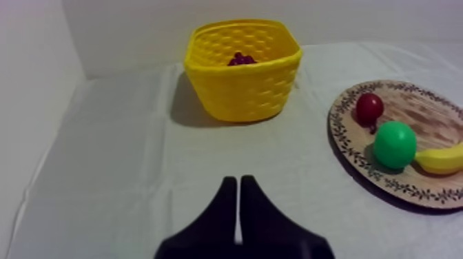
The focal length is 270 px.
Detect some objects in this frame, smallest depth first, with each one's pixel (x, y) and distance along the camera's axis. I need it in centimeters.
1. yellow banana: [449, 160], 28.8 cm
2. green ball: [395, 144], 30.5 cm
3. red ball: [369, 106], 39.4 cm
4. brown patterned plate: [436, 121], 39.6 cm
5. yellow basket: [260, 91], 40.3 cm
6. purple grape bunch: [238, 59], 52.2 cm

